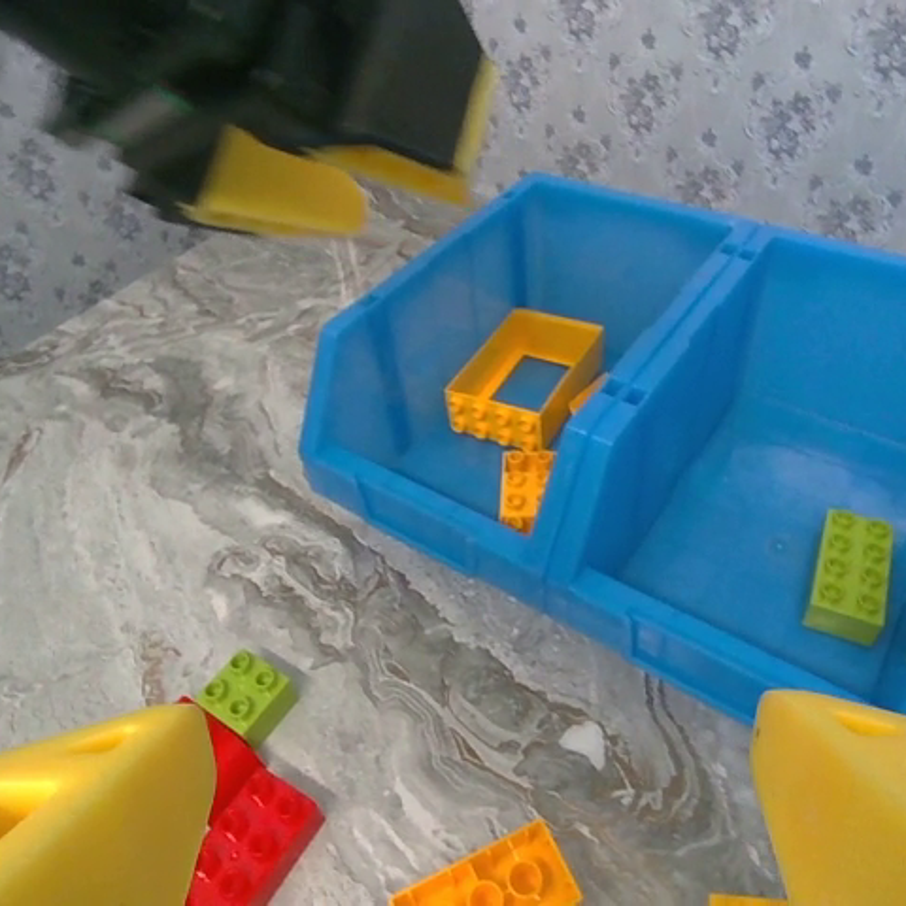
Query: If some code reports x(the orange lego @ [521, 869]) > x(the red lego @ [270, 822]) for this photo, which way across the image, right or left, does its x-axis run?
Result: right
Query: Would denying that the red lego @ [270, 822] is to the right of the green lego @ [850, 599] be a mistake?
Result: no
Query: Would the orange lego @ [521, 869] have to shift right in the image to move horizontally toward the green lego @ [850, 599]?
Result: yes
